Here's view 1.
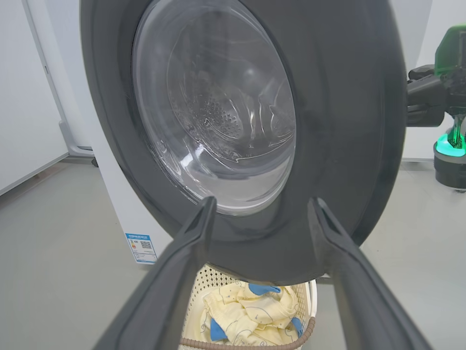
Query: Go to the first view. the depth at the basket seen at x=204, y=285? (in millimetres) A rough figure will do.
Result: 565 mm
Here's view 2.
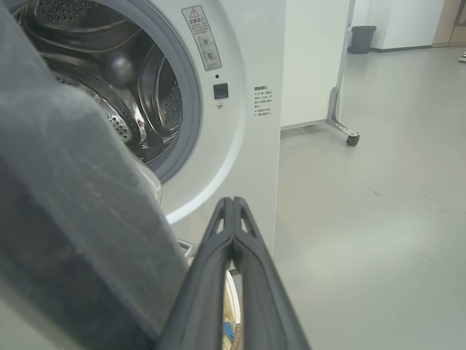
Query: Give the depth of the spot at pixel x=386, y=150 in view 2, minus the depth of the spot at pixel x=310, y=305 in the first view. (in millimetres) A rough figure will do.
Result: 621 mm
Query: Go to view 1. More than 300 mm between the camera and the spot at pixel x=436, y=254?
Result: Yes
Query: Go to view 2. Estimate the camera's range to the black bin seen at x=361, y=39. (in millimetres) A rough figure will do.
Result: 2861 mm
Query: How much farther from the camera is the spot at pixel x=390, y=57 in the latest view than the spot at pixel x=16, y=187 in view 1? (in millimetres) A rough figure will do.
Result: 1381 mm
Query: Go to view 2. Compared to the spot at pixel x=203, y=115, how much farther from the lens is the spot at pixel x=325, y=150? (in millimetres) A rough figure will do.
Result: 699 mm
